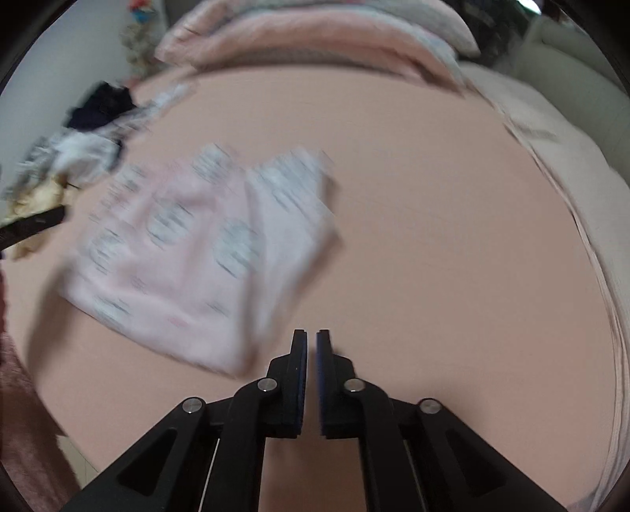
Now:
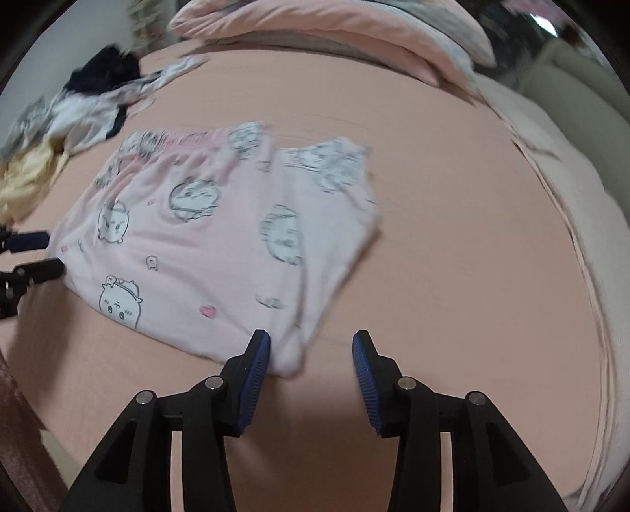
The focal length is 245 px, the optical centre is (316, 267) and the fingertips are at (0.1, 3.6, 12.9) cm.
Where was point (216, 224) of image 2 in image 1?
[183, 245]
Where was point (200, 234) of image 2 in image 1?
[171, 255]
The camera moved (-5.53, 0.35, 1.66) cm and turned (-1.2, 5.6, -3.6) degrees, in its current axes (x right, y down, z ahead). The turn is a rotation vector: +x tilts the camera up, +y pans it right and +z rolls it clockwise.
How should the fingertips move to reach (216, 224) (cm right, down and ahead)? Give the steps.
Match in image 1: (183, 245)
Lens distortion: too large to triangulate
Depth ~ 15.3 cm
Right of the camera ~ -6.7 cm
Down from the camera ~ -2.9 cm
From the fingertips = (right, down, depth) - fingertips = (-6.7, -2.9, 15.3) - (0.1, 3.6, 12.9) = (-6.8, -6.5, 2.4) cm
Between the fingers? no
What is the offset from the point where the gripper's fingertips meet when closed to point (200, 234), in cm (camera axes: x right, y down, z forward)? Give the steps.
Match in image 1: (171, 255)
Lens distortion: too large to triangulate
Depth ~ 14.8 cm
Right of the camera ~ -7.7 cm
Down from the camera ~ -2.2 cm
From the fingertips = (right, down, depth) - fingertips = (-7.7, -2.2, 14.8) - (0.1, 3.6, 12.9) = (-7.8, -5.8, 1.9) cm
Between the fingers? no
